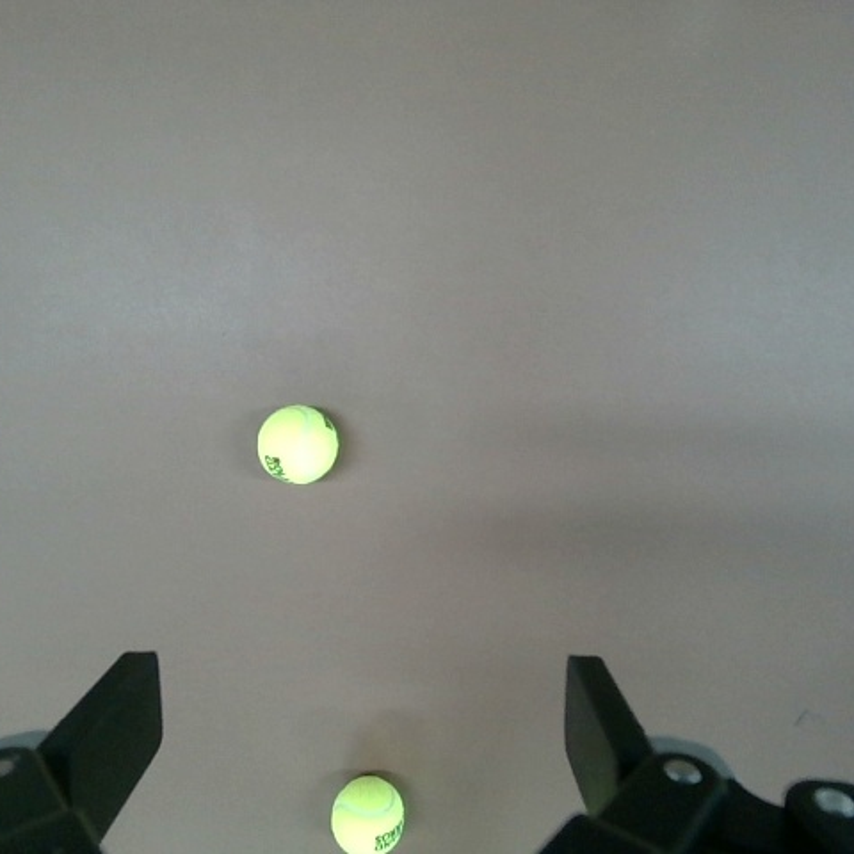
What does the arm have to do, in the gripper's frame, to bring its fingertips to the ball @ (x=296, y=436), in centimeters? A rough figure will do.
Answer: Left: 8 centimeters, up: 2 centimeters, forward: 42 centimeters
